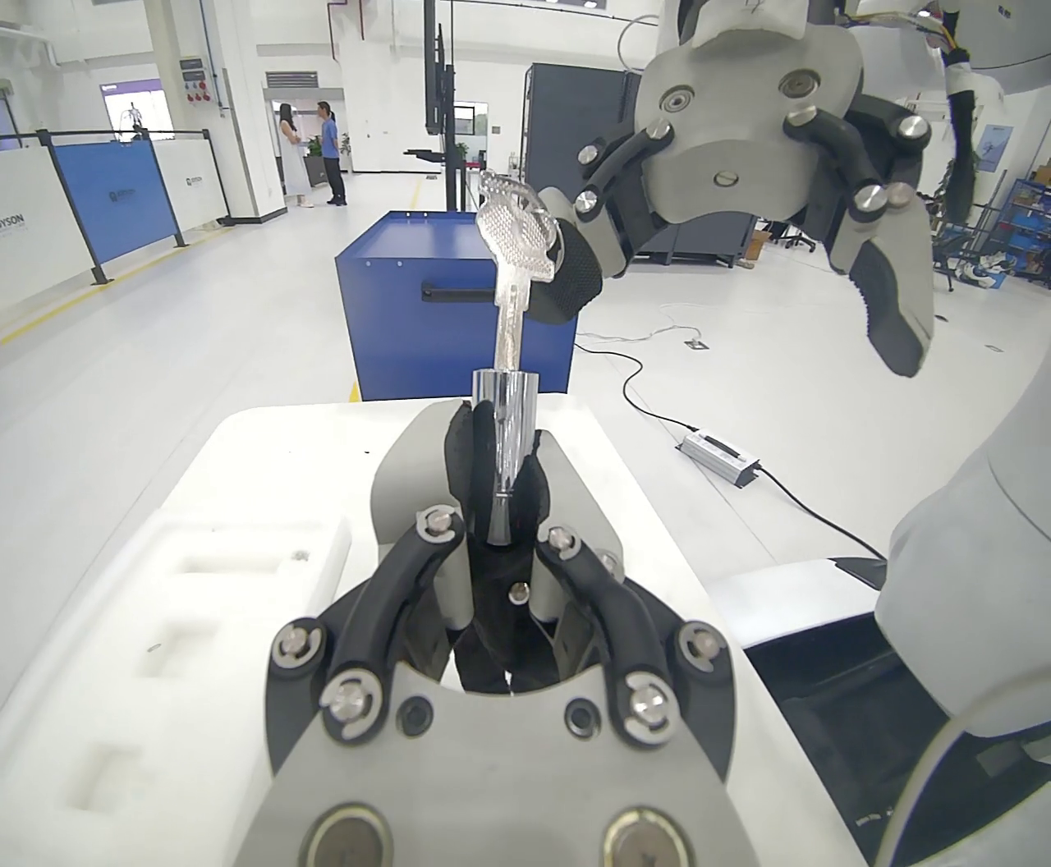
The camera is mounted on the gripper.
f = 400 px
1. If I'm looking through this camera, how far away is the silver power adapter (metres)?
1.449 m
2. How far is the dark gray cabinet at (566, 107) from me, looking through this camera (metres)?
3.047 m
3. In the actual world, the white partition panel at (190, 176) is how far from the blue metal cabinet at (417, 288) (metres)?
5.612 m
